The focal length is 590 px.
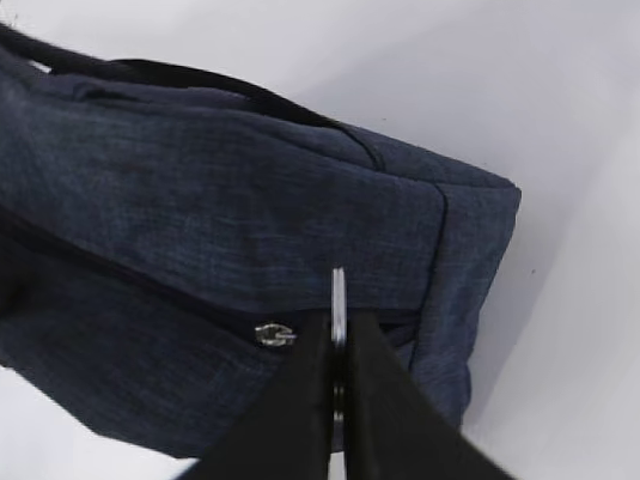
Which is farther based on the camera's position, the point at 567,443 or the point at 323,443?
the point at 567,443

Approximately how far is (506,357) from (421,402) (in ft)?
0.643

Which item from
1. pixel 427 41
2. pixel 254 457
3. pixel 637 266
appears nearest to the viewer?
pixel 254 457

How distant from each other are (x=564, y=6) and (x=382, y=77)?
10.0 centimetres

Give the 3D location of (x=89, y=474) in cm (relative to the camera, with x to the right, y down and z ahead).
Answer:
(-15.3, 15.6, 40.3)

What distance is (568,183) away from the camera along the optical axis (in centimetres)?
26.5

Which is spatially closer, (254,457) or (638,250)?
(254,457)

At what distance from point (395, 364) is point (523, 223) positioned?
19.9cm

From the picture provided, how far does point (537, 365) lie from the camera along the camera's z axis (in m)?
0.257

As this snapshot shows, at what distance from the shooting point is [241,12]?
41.2 centimetres

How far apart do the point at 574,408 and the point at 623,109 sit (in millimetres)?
133

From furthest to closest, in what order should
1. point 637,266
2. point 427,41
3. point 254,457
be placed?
point 427,41
point 637,266
point 254,457

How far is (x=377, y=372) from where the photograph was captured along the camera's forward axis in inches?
3.62

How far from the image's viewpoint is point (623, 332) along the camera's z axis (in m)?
0.242

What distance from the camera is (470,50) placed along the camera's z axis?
12.02 inches

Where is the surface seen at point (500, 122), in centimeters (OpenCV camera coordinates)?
(9.0, -5.8, 28.8)

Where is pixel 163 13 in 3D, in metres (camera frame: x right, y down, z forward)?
(-0.121, -0.175, 0.460)

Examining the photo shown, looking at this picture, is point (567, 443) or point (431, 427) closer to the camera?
point (431, 427)

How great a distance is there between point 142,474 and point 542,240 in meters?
0.280

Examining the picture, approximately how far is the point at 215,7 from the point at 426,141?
0.212m

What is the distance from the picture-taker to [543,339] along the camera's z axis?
0.846 feet

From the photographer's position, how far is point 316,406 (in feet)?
0.274

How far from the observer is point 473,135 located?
295 millimetres
